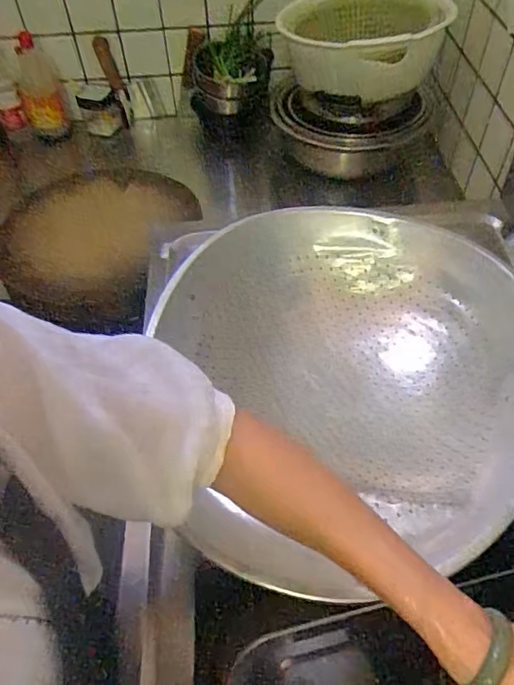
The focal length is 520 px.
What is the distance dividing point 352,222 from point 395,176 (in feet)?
1.254

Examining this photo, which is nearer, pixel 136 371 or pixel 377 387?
pixel 136 371

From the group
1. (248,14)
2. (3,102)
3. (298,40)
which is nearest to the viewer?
(298,40)

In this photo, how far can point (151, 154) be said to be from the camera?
4.548 feet

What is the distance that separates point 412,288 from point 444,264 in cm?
5.7

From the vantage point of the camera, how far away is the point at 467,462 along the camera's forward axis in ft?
1.910

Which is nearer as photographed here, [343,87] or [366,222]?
[366,222]

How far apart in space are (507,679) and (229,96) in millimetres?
1162

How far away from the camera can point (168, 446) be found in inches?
12.99

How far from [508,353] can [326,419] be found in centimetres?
24.9

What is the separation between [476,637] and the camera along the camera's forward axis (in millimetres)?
325

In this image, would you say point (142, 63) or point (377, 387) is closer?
point (377, 387)

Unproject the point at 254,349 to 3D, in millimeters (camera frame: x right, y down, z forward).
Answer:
(-4, 10, 757)

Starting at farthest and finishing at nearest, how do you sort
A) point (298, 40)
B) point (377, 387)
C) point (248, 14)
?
point (248, 14), point (298, 40), point (377, 387)

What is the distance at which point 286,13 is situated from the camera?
1.013 meters

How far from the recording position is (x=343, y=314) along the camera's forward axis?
80.4cm

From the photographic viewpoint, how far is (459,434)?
62.0 centimetres

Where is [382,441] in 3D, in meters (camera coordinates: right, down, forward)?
(0.160, 0.126, 0.656)

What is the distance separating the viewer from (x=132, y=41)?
1.250m

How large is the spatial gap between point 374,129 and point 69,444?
95.9 centimetres

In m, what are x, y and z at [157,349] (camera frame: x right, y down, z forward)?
(-0.069, 0.005, 0.358)

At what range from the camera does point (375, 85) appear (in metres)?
1.017

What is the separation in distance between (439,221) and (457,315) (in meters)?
0.168
